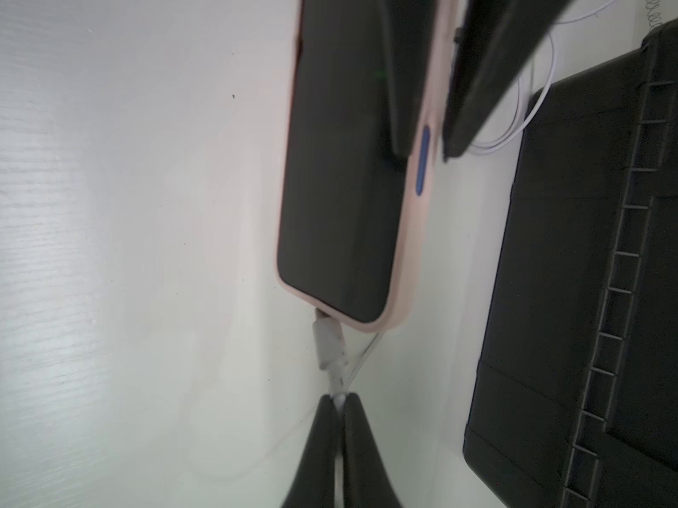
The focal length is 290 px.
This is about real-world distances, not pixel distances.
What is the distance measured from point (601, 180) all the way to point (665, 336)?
0.384 ft

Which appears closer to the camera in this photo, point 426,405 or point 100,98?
point 100,98

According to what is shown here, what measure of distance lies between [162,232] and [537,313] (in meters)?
0.319

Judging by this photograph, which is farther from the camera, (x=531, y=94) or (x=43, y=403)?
(x=531, y=94)

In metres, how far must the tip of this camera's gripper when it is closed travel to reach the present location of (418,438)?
0.254

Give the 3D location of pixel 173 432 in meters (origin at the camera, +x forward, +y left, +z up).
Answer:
(0.186, 0.108, -0.108)

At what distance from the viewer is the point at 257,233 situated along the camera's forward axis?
0.195 m

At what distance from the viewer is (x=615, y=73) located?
23.6 cm

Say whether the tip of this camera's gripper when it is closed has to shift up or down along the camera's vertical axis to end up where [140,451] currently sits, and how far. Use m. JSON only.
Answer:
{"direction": "down", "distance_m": 0.066}

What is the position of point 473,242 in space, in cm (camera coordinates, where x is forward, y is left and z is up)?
(30.1, -14.1, 1.1)

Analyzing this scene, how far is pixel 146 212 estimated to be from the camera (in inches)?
6.45

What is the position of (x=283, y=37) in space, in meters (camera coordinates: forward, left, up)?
(0.187, 0.037, 0.134)

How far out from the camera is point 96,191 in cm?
15.2

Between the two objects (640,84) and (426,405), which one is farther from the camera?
(426,405)

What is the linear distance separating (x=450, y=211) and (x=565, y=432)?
0.648 ft

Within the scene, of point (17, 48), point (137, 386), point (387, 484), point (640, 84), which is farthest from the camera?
point (640, 84)

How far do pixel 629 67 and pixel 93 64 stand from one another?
0.372 meters

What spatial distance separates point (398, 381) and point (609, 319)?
0.173 metres

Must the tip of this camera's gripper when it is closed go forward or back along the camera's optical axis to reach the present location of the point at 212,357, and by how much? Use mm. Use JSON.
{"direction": "forward", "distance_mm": 96}

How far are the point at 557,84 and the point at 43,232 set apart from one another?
420 mm

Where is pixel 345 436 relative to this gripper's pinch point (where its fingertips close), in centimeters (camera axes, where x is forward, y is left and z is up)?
(-2.0, -0.2, 0.4)

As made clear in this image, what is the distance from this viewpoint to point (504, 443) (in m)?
0.286

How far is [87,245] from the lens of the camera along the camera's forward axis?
0.153 meters

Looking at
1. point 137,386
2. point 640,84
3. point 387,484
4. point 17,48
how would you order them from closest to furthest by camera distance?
point 387,484, point 17,48, point 137,386, point 640,84

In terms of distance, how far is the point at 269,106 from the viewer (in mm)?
188

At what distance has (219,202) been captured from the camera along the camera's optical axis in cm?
18.2

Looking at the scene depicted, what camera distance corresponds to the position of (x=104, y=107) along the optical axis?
14.9cm
